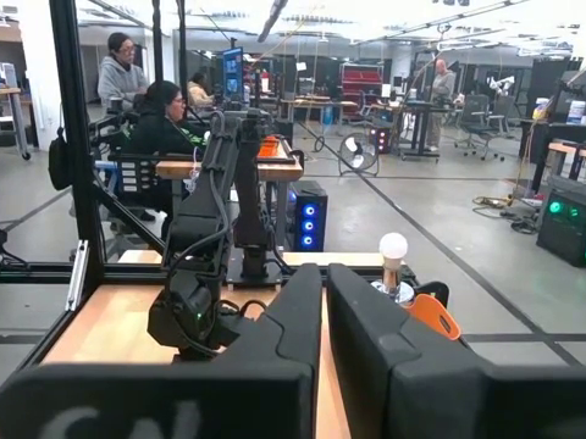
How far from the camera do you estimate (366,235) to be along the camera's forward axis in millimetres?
3703

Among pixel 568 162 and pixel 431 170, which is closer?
pixel 568 162

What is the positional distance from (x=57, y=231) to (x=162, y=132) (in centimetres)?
166.8

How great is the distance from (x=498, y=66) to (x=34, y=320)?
19.102 ft

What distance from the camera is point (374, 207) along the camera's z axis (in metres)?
4.567

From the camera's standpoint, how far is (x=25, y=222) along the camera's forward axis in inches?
134.84

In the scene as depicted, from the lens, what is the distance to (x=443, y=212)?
4.482 meters

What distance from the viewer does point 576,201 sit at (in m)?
3.312

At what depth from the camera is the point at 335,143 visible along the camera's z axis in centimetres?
556.7

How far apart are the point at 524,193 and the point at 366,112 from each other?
2.187 meters

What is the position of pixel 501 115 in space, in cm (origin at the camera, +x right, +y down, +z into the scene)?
(281.7, -141.6, 543.9)

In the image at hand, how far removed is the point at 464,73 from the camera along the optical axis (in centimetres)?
532.1

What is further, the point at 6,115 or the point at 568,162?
the point at 6,115

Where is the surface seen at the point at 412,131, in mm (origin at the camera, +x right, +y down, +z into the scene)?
(1710, -1278, 5753)

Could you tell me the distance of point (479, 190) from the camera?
17.354ft

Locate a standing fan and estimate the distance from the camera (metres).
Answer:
(353, 151), 5.686 metres

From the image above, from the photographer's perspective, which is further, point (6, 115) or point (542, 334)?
point (6, 115)

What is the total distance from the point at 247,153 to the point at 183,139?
5.944 feet
